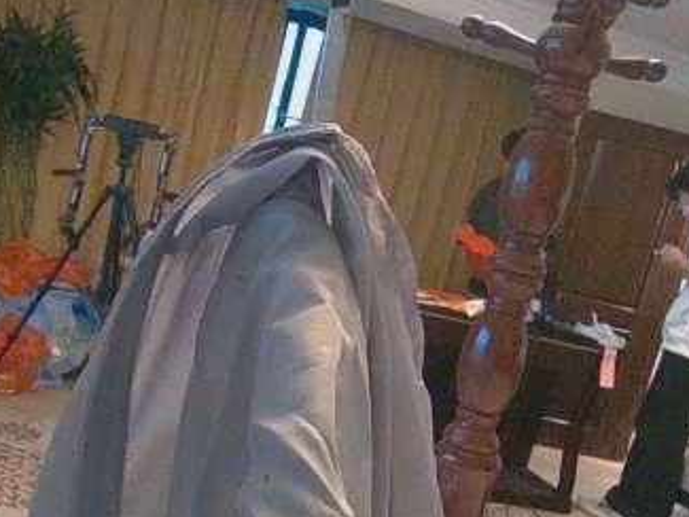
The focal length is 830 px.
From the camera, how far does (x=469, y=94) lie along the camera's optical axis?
5.868 m

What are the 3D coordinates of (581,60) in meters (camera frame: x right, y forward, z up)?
(0.284, 1.082, 0.237)

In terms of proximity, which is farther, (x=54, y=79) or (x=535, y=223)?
(x=54, y=79)

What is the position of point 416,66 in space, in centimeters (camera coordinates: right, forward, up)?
(45.3, 572.5, 124.1)

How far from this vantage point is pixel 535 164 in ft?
3.567

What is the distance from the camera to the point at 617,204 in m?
5.229

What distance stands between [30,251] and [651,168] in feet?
11.876

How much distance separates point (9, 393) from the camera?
11.340 ft

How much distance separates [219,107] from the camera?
5.263 metres

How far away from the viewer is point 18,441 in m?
2.930

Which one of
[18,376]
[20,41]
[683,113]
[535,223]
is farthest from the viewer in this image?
[683,113]

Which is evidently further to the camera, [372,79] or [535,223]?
[372,79]

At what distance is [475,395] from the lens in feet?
3.591

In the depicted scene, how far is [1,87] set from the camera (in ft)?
14.525

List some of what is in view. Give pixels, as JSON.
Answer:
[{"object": "dark wooden clothes hanger", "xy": [545, 208]}]

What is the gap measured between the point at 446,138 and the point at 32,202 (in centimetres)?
276.1

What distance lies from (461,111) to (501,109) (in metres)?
0.292

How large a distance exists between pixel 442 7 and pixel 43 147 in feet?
7.809
